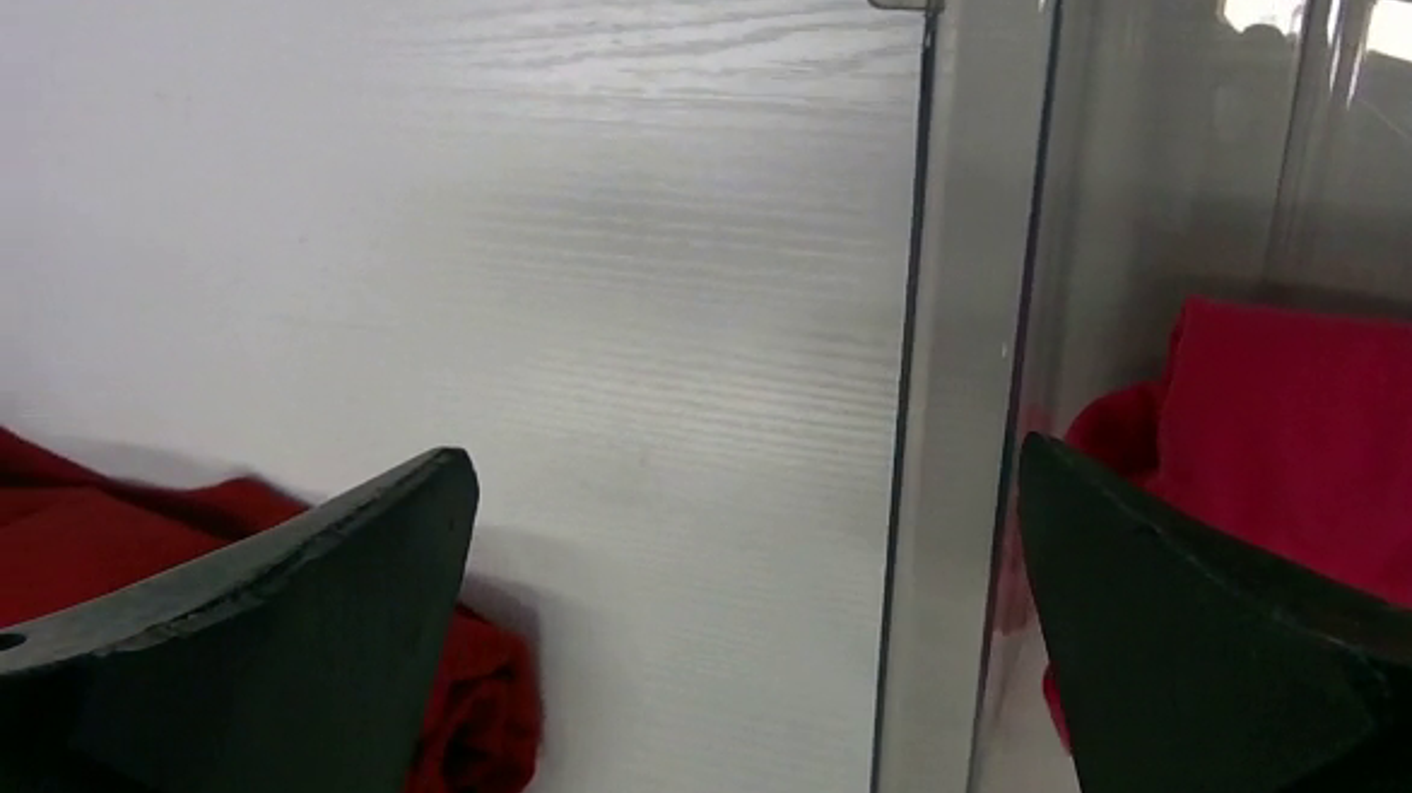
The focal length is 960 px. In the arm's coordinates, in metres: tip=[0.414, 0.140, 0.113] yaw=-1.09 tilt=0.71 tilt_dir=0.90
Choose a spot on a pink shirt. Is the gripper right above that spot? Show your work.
Pink shirt: pixel (1350, 456)
Spot straight below the gripper: (873, 341)
Offset right in the picture ~ 0.096 m
Offset up in the picture ~ -0.010 m
Picture right, in the arm's axes = (cos(yaw), sin(yaw)) = (cos(-1.09), sin(-1.09)) = (0.462, -0.887)
Picture up, in the arm's axes = (-sin(yaw), cos(yaw)) = (0.887, 0.462)
Move = offset right * picture right + offset up * picture up = 0.096 * (0.462, -0.887) + (-0.010) * (0.887, 0.462) = (0.035, -0.090) m
New position = tip + move = (0.414, 0.140) + (0.035, -0.090) = (0.449, 0.050) m
Distance to move = sqrt(0.035**2 + (-0.090)**2) = 0.097 m
Lined up (within 0.02 m)? 0.097 >= 0.02, so no
